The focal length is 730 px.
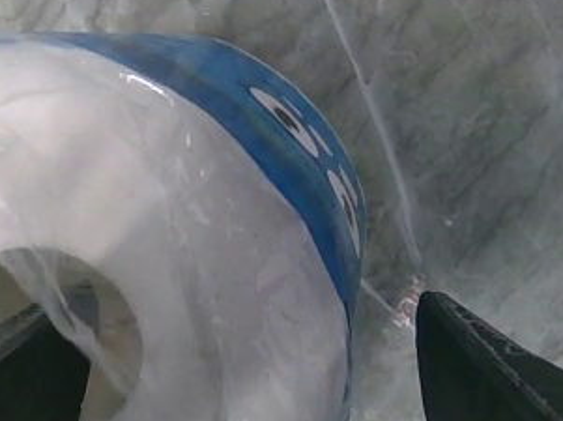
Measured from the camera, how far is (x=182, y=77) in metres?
0.129

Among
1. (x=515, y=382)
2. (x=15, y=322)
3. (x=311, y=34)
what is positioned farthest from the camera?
(x=311, y=34)

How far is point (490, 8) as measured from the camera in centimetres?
21.2

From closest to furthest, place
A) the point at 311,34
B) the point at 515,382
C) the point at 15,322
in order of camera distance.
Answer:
1. the point at 515,382
2. the point at 15,322
3. the point at 311,34

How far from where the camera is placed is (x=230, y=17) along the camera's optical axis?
0.221 meters

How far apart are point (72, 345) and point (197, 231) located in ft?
0.111

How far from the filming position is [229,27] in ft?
0.727

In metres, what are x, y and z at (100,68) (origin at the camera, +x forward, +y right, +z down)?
(0.118, -0.029, -0.023)

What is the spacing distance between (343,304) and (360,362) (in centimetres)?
12.0

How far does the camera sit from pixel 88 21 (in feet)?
0.743

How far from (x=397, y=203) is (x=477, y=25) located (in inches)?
2.25

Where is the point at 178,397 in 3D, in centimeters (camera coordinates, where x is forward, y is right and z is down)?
(13.2, -1.9, 3.4)

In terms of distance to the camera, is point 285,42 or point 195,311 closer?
point 195,311

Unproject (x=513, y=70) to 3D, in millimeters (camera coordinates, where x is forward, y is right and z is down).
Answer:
(214, 68, -41)

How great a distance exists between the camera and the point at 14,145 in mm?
123

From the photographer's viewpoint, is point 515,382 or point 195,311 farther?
point 195,311

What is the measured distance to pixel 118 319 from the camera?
0.133 meters

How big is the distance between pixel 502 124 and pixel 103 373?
14.0cm

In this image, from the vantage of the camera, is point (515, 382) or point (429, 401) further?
point (429, 401)

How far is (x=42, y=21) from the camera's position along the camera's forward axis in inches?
8.98

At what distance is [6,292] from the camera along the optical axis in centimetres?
13.4

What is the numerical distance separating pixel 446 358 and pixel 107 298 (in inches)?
2.39

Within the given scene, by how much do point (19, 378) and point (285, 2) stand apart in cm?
14.6
